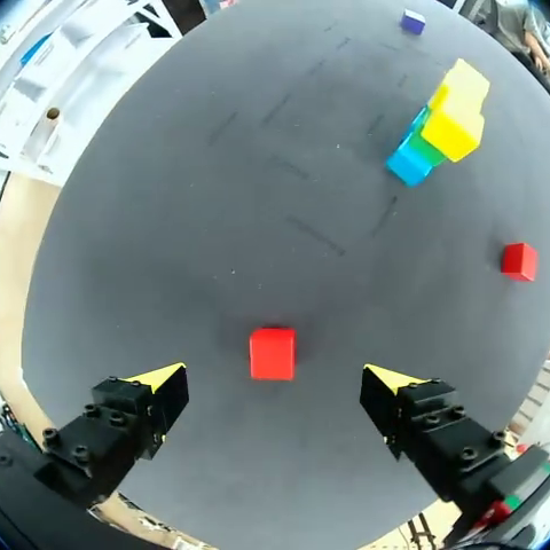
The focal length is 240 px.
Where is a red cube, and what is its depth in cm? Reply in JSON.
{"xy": [272, 352], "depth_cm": 15.8}
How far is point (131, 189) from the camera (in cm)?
19.9
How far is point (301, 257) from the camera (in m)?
0.183
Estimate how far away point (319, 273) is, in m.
0.182
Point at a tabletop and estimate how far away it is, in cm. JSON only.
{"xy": [240, 205], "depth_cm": 18.7}
